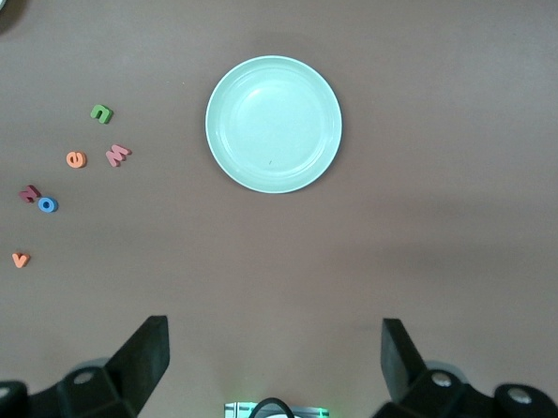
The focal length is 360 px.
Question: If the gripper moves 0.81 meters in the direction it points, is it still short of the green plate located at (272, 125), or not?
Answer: nope

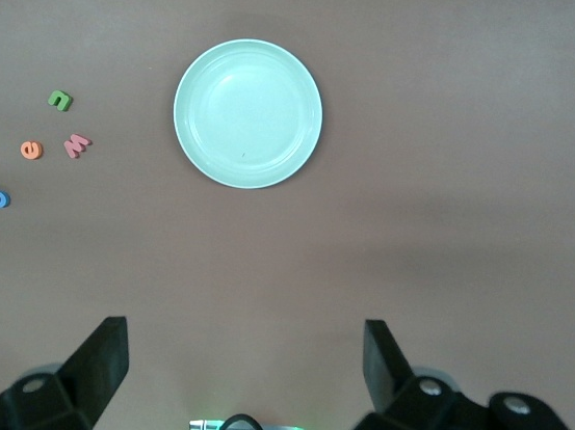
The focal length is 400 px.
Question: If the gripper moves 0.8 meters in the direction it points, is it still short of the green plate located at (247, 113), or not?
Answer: nope

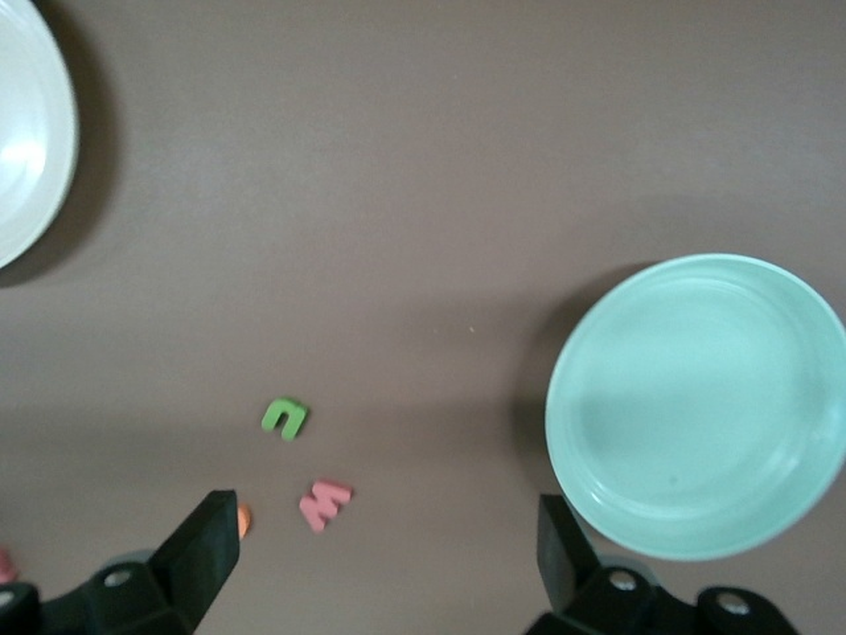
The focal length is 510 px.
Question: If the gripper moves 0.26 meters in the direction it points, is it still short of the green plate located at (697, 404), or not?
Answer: nope

